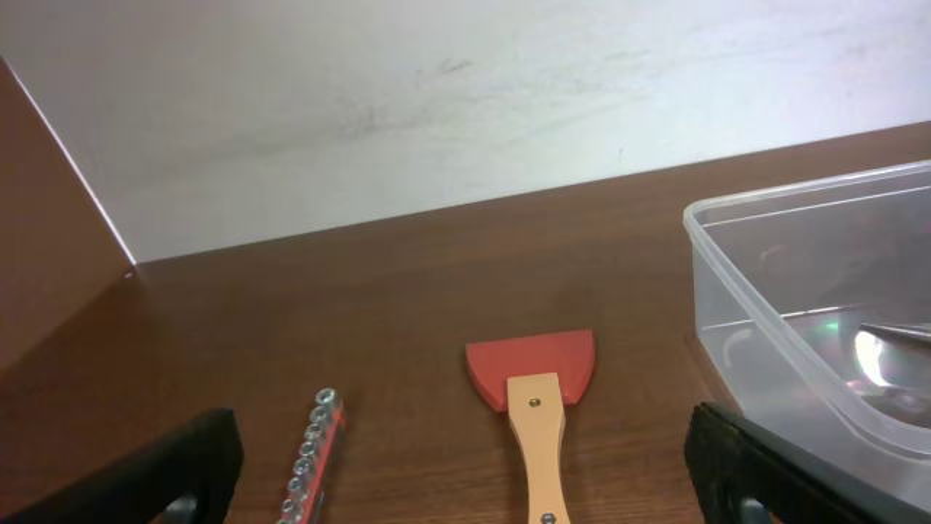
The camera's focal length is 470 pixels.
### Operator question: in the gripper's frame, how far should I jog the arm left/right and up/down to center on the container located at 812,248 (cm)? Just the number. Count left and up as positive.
[-22.4, -5.3]

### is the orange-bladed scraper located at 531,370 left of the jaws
no

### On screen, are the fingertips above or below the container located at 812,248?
below

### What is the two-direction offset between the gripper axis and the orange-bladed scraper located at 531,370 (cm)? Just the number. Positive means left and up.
[-4.5, -14.0]

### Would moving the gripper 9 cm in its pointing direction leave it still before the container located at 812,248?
yes

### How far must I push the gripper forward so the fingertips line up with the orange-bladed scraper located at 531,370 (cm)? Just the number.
19.3

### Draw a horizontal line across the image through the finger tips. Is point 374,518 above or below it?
below

